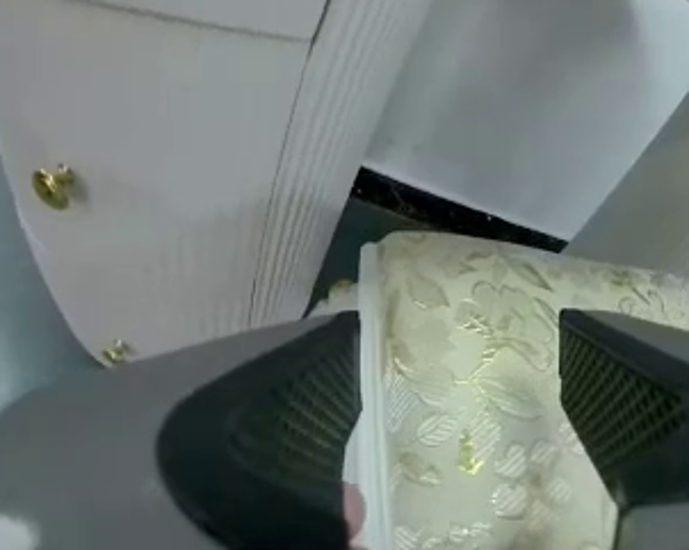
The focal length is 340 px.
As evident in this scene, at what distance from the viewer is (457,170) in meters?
0.72

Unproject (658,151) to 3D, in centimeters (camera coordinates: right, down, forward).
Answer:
(43.7, -14.5, 33.3)

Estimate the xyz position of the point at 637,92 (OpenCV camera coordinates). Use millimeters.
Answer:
(598, -345, 469)

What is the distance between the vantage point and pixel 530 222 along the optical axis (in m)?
0.79

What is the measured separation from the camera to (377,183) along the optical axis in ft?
2.63

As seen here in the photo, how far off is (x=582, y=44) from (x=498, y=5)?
0.631ft

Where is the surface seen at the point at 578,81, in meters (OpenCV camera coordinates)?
(0.452, -0.364, 0.495)

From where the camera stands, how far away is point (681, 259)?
325 millimetres

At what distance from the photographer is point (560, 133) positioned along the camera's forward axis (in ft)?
1.94

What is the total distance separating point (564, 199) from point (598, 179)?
10.1 centimetres

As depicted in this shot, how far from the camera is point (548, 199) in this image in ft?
2.38

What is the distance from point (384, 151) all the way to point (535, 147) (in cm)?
34.1

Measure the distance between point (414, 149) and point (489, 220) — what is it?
0.28 metres

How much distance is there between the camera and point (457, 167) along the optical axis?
717 mm

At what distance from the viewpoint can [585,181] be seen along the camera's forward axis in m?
0.67

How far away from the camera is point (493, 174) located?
2.326 feet

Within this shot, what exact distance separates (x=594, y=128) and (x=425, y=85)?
39.4 centimetres

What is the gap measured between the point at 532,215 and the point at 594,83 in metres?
0.37
